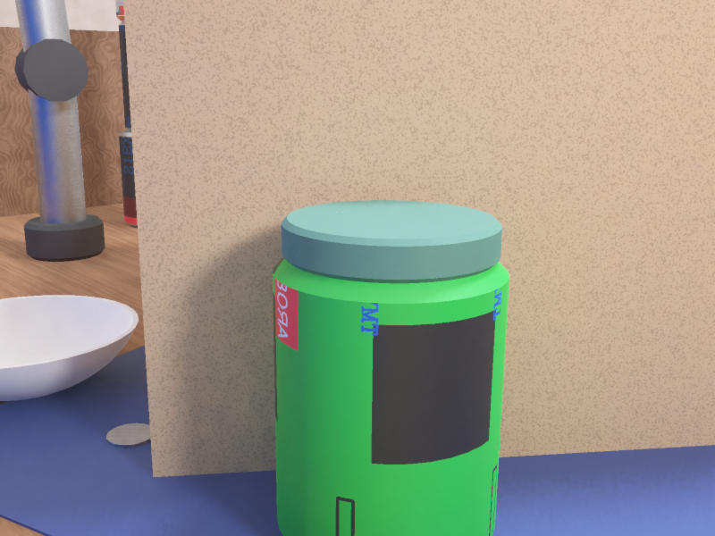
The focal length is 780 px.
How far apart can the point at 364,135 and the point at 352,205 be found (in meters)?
0.036

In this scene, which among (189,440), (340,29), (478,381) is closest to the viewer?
(478,381)

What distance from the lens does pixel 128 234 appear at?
0.875 m

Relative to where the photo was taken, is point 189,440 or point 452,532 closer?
point 452,532

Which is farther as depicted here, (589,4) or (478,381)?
(589,4)

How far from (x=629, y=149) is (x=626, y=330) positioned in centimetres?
8.5

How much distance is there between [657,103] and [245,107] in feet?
0.587

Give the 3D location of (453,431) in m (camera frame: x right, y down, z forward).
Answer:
(0.033, 0.056, 0.266)

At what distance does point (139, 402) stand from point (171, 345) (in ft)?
0.358

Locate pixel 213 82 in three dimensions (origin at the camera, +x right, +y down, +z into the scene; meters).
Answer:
(-0.058, -0.075, 0.315)

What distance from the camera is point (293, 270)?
0.273 metres

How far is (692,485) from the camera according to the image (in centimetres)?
35.1

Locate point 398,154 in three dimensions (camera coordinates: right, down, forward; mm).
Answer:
(17, -48, 332)

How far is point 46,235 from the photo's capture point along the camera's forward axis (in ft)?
2.424

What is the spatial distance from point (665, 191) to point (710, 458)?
0.132 meters

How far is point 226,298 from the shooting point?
0.338 metres

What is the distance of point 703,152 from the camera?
1.149 ft

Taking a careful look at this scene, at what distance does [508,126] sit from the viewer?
33.5 centimetres

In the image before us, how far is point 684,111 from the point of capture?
34.4cm

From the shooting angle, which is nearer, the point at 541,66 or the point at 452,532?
the point at 452,532

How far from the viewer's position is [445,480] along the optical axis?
0.885 feet

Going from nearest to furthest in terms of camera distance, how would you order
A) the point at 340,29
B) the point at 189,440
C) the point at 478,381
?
the point at 478,381
the point at 340,29
the point at 189,440
